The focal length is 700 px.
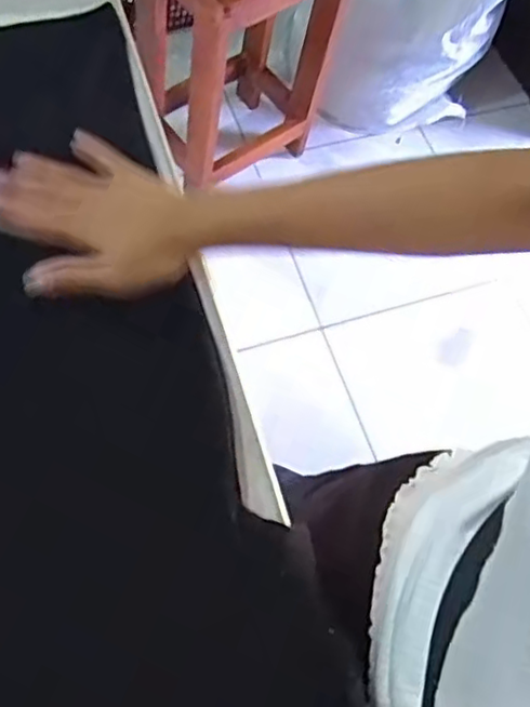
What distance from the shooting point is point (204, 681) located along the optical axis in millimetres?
574

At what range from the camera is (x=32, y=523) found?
1.912 ft

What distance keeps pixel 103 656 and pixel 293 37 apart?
51.29 inches

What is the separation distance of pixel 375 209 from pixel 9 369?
1.136 feet

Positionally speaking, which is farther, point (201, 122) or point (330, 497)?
point (201, 122)

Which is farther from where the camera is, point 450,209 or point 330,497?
point 330,497

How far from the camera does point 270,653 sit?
585 mm

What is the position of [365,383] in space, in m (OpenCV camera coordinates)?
(0.208, 0.053, 1.532)

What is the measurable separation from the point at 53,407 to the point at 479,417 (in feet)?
2.555

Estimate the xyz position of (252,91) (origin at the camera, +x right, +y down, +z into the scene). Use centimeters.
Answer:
(-2.5, -56.2, 143.5)

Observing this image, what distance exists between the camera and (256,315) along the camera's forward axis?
1.330 meters

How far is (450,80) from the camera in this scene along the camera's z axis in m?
1.403

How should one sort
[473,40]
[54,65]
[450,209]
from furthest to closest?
[473,40] → [54,65] → [450,209]

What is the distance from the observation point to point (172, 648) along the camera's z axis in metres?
0.578

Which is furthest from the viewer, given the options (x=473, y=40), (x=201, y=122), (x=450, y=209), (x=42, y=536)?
(x=473, y=40)

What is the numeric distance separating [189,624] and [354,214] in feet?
1.176

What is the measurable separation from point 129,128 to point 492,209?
0.863ft

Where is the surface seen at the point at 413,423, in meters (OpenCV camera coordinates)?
(0.310, 0.136, 1.553)

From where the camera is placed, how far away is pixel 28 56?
0.488 meters

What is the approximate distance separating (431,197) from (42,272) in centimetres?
23.7

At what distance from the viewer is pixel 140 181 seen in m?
0.453

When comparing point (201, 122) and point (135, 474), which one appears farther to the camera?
point (201, 122)

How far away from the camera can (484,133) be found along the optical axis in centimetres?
155.7
